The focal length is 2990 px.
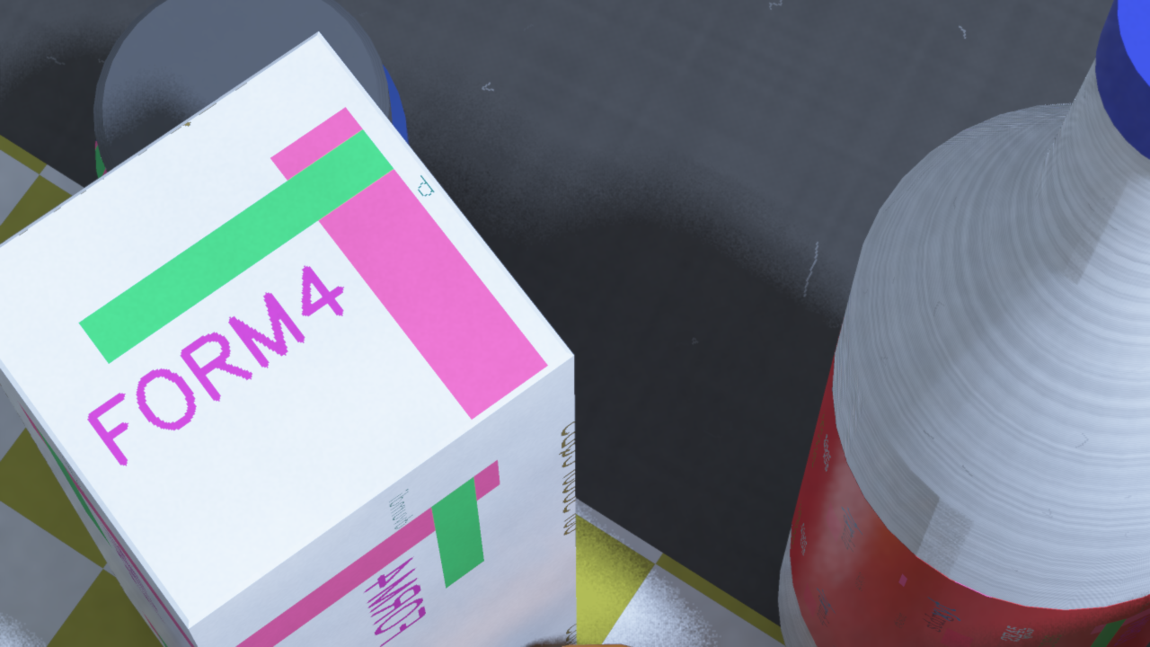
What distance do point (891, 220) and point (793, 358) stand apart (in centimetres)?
19.8

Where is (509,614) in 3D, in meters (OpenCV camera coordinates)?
(-0.013, 0.056, 0.577)

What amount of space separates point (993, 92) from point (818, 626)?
0.156 metres

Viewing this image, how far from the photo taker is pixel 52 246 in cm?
46.3

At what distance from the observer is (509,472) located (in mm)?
490

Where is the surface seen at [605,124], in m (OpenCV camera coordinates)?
(0.007, -0.046, 0.688)

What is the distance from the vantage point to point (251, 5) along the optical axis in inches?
22.57

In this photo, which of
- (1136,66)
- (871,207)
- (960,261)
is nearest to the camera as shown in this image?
(1136,66)

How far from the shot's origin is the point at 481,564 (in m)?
0.530

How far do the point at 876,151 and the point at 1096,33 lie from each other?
6.0 centimetres

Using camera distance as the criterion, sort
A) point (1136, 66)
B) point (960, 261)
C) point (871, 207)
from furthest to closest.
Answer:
point (871, 207) → point (960, 261) → point (1136, 66)

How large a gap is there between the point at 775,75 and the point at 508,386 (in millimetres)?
252

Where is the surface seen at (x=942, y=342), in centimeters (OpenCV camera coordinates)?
(5.5, 0.3, 45.0)

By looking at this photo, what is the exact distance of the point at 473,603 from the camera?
0.550 meters

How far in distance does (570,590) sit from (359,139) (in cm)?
15.5

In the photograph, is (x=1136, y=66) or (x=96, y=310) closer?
(x=1136, y=66)

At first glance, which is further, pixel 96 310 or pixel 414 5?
pixel 414 5

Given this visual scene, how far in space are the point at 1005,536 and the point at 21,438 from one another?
0.903 ft

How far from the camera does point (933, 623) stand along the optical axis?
0.526m

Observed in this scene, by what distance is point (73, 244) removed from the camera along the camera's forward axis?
0.463 meters

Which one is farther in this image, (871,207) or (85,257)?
(871,207)

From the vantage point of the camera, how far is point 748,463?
661 mm

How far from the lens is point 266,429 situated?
1.488 ft
